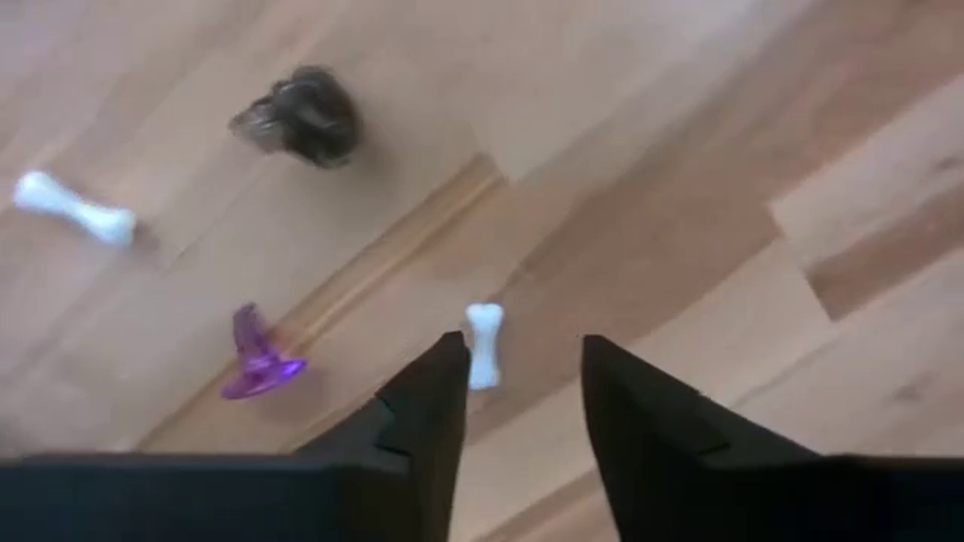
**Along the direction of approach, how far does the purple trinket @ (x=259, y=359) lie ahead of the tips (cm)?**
Along the gripper's pointing direction, the purple trinket @ (x=259, y=359) lies ahead of the fingertips by 2.3 cm.

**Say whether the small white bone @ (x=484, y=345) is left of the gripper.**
Yes.

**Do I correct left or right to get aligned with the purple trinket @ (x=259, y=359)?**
Measured against the claw, the purple trinket @ (x=259, y=359) lies left.

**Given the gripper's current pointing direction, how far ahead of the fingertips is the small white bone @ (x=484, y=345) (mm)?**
The forward offset of the small white bone @ (x=484, y=345) from the gripper's fingertips along the tool axis is 27 mm.

